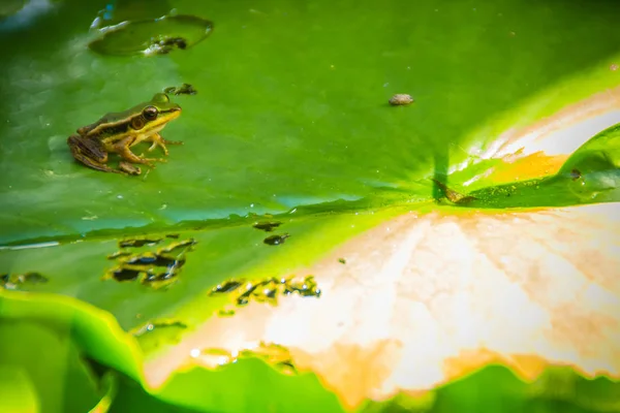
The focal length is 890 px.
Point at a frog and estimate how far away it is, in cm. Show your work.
Pixel: (125, 134)
Endpoints: (73, 157), (180, 112)
Size in the image = sqrt((180 - 73)^2 + (157 - 112)^2) = 116 px
Physical size ≈ 4.5 cm
Distance from the camera = focal length * physical size / size in the image = 890 * 4.5 / 116 = 34.5 cm
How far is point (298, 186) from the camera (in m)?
0.313
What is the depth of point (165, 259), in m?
0.288
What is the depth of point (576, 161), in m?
0.307
